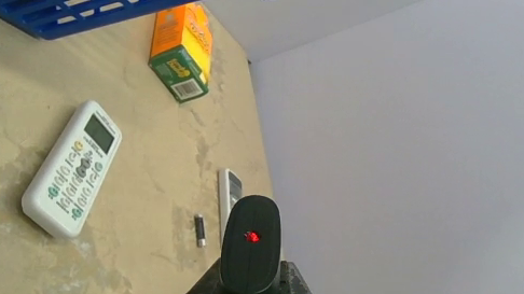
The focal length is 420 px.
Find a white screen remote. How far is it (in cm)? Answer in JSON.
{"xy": [58, 200], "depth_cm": 31.0}
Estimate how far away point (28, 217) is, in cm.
30.7
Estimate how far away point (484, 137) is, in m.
0.793
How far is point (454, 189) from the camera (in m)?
0.795
